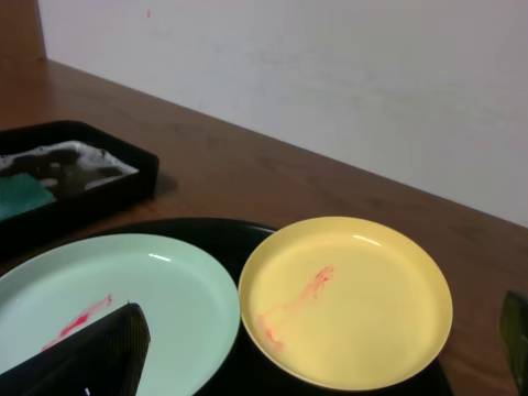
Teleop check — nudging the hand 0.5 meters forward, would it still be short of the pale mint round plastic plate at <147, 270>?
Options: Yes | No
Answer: No
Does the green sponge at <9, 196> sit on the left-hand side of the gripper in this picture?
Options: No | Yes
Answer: Yes
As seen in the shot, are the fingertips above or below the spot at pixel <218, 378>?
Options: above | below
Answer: above
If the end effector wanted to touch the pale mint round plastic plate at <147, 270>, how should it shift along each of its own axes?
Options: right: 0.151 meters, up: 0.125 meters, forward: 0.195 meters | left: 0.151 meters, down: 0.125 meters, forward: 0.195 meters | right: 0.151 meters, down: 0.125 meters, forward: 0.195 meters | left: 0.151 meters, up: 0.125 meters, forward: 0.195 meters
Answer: left: 0.151 meters, down: 0.125 meters, forward: 0.195 meters
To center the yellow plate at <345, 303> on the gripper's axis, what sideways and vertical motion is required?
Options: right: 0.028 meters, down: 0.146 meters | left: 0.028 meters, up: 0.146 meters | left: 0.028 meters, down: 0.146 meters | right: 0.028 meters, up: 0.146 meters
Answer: right: 0.028 meters, down: 0.146 meters
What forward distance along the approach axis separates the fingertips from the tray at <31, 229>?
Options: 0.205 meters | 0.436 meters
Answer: 0.205 meters
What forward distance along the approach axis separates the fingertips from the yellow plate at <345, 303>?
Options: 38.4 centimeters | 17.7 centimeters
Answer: 17.7 centimeters
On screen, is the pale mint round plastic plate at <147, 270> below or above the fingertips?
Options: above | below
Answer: above
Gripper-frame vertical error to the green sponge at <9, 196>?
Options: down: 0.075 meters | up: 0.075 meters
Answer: down: 0.075 meters
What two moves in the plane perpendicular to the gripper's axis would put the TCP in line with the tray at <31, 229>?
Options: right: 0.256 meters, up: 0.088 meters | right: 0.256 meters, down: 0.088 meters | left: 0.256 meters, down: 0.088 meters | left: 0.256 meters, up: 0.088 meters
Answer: left: 0.256 meters, down: 0.088 meters
